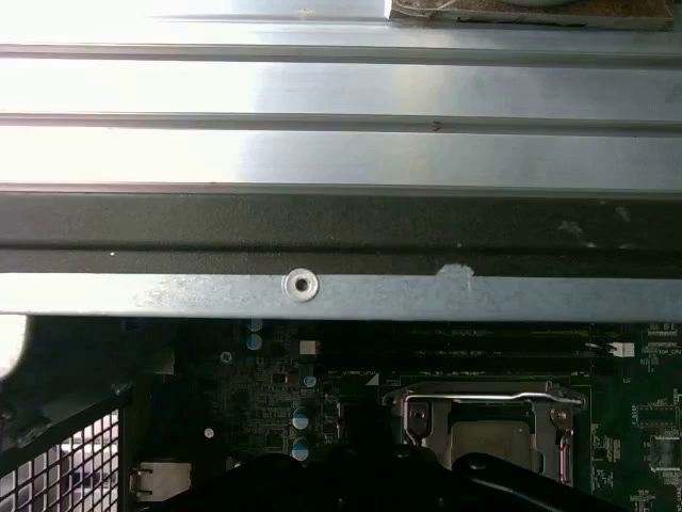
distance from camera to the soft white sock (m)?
No soft white sock in view, so I can't say.
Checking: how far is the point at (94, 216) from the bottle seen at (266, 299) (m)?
This photo doesn't show any bottle.
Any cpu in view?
Yes
